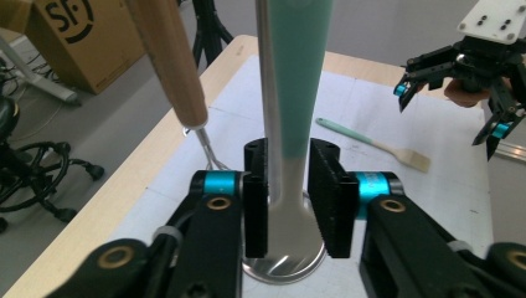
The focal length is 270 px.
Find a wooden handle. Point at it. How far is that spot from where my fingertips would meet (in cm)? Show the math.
Where the fingertips would meet: at (286, 166), depth: about 11.4 cm
Wooden handle: at (155, 15), depth: about 9.4 cm
Forward = object depth - fingertip depth = 9.4 - 11.4 = -2.0 cm
Right of the fingertips: about -4.7 cm
Down from the fingertips: about -5.5 cm
Total distance = sqrt(forward^2 + right^2 + down^2) = sqrt((-2.0)^2 + (-4.7)^2 + (-5.5)^2) = 7.5 cm
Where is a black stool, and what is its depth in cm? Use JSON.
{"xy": [49, 157], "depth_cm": 120.5}
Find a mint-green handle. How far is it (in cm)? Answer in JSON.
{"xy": [321, 121], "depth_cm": 50.7}
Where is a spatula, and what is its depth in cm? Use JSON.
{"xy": [408, 157], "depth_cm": 45.0}
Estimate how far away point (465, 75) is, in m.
0.336
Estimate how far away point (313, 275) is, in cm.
35.1
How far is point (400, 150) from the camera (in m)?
0.460
